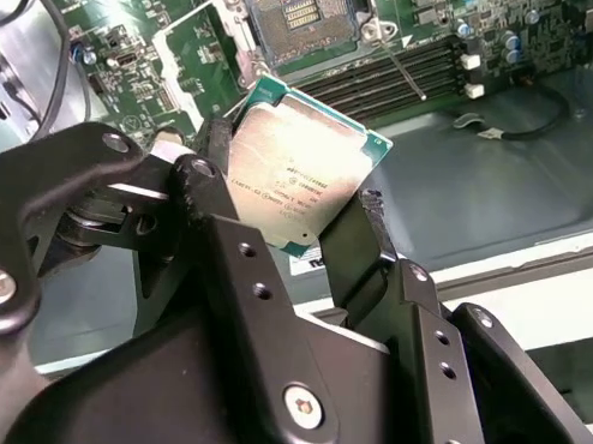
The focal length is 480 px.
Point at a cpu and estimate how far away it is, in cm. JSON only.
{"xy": [310, 174], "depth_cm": 14.5}
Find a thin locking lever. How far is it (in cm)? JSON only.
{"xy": [408, 75], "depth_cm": 30.1}
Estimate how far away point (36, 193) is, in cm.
8.1
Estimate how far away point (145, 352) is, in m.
0.067
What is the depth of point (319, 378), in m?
0.068
